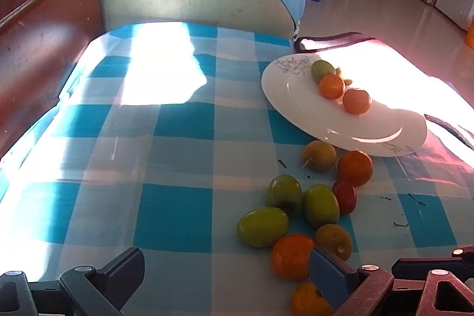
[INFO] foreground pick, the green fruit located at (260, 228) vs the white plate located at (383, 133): green fruit
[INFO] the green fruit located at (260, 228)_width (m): 0.035
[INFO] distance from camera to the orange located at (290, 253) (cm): 19.8
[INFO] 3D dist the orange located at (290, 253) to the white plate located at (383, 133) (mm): 201
